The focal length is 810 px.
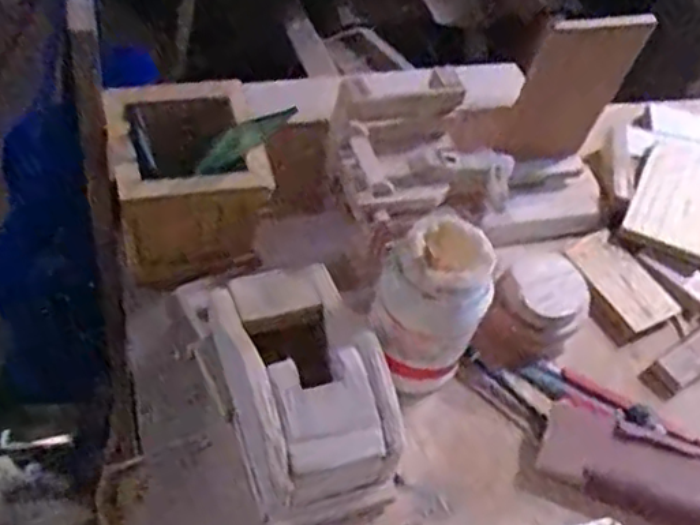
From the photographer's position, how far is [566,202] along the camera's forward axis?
741 millimetres

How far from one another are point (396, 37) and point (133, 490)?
69.2 centimetres

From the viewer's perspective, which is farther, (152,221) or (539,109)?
(539,109)

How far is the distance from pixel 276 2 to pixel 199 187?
1.770 feet

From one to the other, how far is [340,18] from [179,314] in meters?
0.58

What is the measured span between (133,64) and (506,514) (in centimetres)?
54.7

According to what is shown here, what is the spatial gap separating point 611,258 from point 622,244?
0.113 ft

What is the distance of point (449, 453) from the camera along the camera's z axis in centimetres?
59.3

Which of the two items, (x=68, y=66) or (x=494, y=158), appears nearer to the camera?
(x=68, y=66)

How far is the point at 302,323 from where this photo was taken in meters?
0.58

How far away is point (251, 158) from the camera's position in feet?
1.88

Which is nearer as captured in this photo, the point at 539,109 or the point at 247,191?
the point at 247,191

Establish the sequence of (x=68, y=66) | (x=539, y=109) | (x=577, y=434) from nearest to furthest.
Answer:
(x=68, y=66)
(x=577, y=434)
(x=539, y=109)

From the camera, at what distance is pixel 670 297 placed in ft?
2.26

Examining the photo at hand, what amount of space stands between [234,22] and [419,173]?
0.56 m

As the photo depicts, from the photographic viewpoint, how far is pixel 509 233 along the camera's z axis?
73.3 centimetres

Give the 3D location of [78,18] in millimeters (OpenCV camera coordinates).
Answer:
(-174, -156, 522)

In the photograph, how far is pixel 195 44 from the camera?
111.0 cm

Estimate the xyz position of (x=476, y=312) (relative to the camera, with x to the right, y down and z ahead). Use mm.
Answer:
(87, 35, 556)

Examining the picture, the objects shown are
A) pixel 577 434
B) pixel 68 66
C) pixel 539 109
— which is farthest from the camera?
pixel 539 109

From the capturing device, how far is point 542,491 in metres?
0.58

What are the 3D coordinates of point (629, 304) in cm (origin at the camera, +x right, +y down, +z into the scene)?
(23.6, 3.6, 68.7)

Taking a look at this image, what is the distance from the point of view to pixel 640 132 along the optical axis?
816mm
